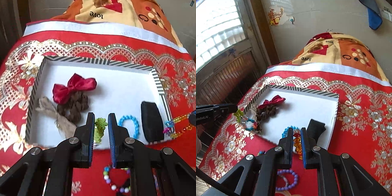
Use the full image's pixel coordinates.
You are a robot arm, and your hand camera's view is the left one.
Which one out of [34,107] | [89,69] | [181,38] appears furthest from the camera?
[181,38]

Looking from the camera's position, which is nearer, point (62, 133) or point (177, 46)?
point (62, 133)

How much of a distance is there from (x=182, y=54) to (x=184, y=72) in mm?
101

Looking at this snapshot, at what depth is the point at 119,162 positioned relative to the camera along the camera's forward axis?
66mm

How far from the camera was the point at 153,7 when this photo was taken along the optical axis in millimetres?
479

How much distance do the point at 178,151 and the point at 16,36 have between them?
0.869 meters

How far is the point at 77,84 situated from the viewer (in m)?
0.292

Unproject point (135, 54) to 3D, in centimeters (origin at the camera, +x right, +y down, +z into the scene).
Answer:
(12.5, -14.4, 38.4)

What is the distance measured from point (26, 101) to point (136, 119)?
273 millimetres

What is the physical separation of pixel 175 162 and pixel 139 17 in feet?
1.828

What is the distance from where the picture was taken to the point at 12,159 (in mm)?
197

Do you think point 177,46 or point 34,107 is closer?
point 34,107

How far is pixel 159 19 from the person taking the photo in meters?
0.464

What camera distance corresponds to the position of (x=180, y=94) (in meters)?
0.375

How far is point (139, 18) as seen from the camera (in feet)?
1.421

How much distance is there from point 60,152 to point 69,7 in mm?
566

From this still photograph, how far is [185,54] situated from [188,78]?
0.137m

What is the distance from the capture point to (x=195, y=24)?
63.2cm

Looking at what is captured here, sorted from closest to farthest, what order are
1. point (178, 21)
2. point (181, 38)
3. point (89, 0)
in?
1. point (89, 0)
2. point (178, 21)
3. point (181, 38)

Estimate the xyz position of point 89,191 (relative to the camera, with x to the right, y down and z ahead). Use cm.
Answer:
(-1.7, 18.8, 20.0)

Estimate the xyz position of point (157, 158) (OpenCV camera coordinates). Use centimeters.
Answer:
(3.7, 3.9, 6.5)

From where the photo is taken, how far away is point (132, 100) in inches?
12.69

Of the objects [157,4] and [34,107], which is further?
[157,4]
